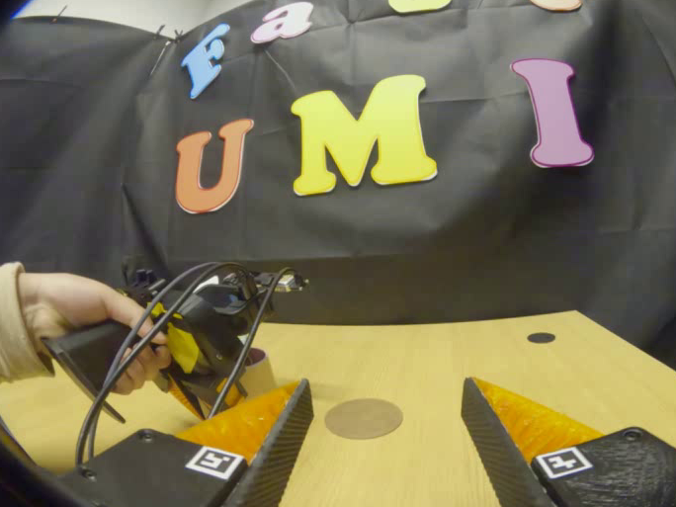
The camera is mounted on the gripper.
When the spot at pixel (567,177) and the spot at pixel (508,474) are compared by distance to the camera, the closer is the spot at pixel (508,474).
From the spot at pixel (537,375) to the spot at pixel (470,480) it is twenty-four centimetres.
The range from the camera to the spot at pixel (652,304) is forty-four centimetres.
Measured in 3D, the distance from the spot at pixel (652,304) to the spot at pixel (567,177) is forty-one centimetres.
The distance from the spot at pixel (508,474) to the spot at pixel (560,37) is ninety-seven centimetres.
